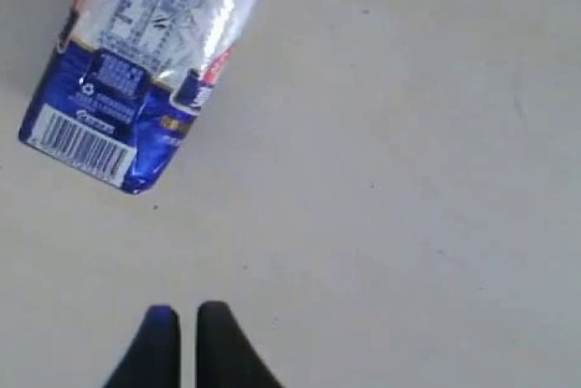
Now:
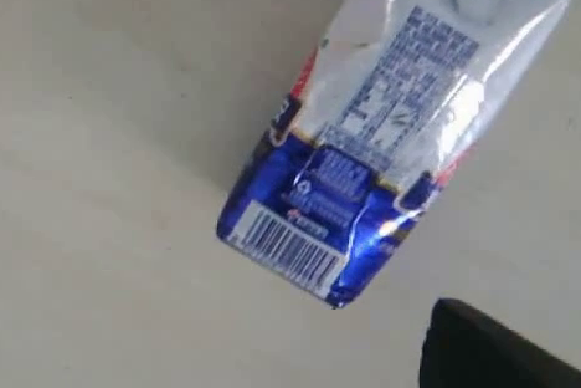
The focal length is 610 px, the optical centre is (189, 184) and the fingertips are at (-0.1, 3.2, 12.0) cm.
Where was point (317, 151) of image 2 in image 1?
[94, 55]
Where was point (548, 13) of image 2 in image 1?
out of view
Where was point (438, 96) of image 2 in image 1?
[188, 0]
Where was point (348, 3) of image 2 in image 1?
out of view
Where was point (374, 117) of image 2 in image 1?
[138, 22]
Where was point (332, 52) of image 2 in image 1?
out of view
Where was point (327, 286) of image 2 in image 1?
[120, 176]
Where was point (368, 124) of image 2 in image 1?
[134, 28]
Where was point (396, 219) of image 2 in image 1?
[174, 114]
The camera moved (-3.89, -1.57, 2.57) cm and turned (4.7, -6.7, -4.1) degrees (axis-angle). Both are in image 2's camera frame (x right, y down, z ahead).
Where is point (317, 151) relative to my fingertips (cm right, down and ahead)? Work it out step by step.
Match in image 1: (94, 55)
Lens distortion: small
Corrected for the turn = (94, 55) rotated by (-4.7, 6.7, 4.1) degrees = (174, 104)
Shift in x = 174 − 317 = -143 px
Pixels from centre = 174 − 189 = -15 px
Depth = (focal length × move right − pixels from centre × move ahead) / shift = (610 × (-3.89) − (-15) × 2.57) / (-143) = (-2372.9 − (-38.55)) / (-143) = -2334.35 / (-143) = 16.3 cm
Right of the camera = (x − centre x) × depth / focal length = (317 − 189) × 16.3 / 610 = 3.4 cm
Down from the camera = (y − centre y) × depth / focal length = (151 − 184) × 16.3 / 610 = -0.9 cm
From the fingertips = (right, down, depth) − fingertips = (3.4, -0.9, 16.3) − (-0.1, 3.2, 12.0) = (3.5, -4.1, 4.3) cm
Between the fingers? no
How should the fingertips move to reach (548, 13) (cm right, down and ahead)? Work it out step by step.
Match in image 1: out of view, so can't triangulate
Depth by eye ≈ 15.0 cm
Right of the camera = (x − centre x) × depth / focal length = (548 − 189) × 15.0 / 610 = 8.8 cm
Down from the camera = (y − centre y) × depth / focal length = (13 − 184) × 15.0 / 610 = -4.2 cm
From the fingertips = (right, down, depth) − fingertips = (8.8, -4.2, 15.0) − (-0.1, 3.2, 12.0) = (8.9, -7.4, 3.0) cm
Between the fingers? no
